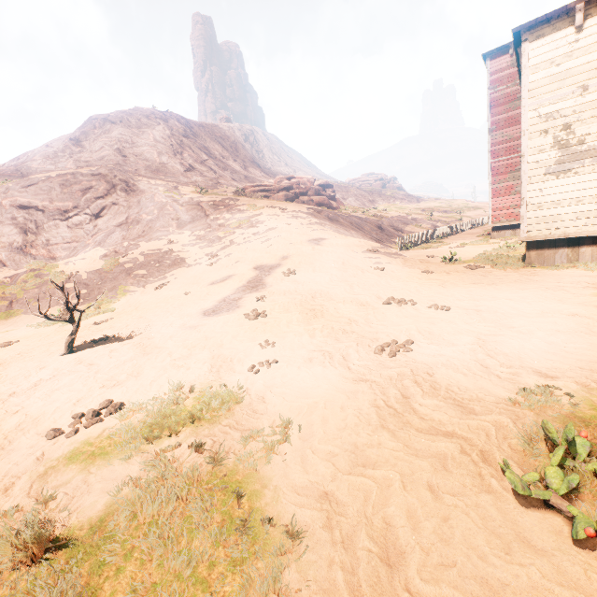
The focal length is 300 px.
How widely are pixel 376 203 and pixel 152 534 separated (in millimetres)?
61630

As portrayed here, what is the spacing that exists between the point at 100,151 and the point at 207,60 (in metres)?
63.5

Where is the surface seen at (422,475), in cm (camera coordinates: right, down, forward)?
(105, 149, 253)

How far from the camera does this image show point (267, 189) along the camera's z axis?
110 ft

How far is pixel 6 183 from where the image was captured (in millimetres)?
25039

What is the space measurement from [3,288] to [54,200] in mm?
10491

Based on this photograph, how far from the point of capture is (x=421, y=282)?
1009 cm

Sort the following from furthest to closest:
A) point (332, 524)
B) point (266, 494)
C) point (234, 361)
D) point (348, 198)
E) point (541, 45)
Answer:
point (348, 198) > point (541, 45) > point (234, 361) > point (266, 494) > point (332, 524)

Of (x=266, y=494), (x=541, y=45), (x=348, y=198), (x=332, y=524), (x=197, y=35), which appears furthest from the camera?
(x=197, y=35)

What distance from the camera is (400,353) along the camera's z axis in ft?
16.3

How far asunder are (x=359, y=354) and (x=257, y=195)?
2533 cm

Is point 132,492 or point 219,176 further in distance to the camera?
point 219,176

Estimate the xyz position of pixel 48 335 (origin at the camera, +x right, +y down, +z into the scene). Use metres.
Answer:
(-8.75, 1.30, 10.47)

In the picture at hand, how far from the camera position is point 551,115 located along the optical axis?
29.3 feet

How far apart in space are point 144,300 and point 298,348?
1065 cm

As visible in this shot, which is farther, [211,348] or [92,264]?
[92,264]

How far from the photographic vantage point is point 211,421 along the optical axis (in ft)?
12.3

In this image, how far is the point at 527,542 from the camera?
192cm

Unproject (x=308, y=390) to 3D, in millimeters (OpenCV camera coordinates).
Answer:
(145, 1286, 4201)

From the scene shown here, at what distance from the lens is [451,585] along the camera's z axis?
175 centimetres

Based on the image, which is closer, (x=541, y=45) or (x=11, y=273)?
(x=541, y=45)

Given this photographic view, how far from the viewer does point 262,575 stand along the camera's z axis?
1957 millimetres

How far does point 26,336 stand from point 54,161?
108 feet
